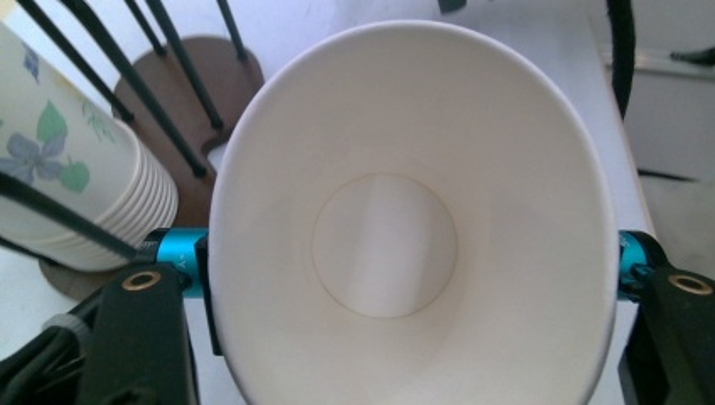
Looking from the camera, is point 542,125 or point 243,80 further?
point 243,80

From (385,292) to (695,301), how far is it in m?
0.075

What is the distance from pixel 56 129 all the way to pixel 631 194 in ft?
0.990

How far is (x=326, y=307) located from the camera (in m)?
0.103

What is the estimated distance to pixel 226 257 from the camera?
2.81 inches

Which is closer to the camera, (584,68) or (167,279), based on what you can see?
(167,279)

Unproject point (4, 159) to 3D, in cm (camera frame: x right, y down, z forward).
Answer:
(-12.3, -1.5, 12.7)

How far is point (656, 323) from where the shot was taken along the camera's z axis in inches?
2.42

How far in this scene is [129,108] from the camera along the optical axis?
256mm

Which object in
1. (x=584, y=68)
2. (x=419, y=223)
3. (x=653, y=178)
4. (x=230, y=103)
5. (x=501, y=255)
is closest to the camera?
(x=501, y=255)

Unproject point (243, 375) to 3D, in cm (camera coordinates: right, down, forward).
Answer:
(-2.1, 3.1, 6.6)

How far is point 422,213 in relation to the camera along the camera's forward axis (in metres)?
0.120

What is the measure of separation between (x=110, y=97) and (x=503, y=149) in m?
0.244

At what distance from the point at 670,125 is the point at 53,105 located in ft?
4.157

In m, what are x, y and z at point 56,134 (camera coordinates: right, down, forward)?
(-0.114, -0.026, 0.137)

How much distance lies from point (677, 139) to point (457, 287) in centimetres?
117.3

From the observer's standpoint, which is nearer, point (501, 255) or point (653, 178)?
point (501, 255)

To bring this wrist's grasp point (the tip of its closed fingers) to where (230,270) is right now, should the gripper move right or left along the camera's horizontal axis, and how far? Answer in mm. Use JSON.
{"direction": "left", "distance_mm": 35}

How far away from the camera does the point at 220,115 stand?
249mm

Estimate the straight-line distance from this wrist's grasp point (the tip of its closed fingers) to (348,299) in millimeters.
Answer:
27

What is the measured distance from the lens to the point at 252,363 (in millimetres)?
69

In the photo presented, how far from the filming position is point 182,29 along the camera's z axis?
12.10 inches

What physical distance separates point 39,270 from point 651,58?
4.754 feet

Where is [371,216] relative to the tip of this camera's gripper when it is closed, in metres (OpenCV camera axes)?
(-0.005, -0.003, 0.007)

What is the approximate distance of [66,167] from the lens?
144 mm

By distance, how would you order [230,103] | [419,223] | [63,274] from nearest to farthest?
[419,223] → [63,274] → [230,103]

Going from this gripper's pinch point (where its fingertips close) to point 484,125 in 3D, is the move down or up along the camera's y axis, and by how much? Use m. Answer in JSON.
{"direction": "up", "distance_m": 0.025}
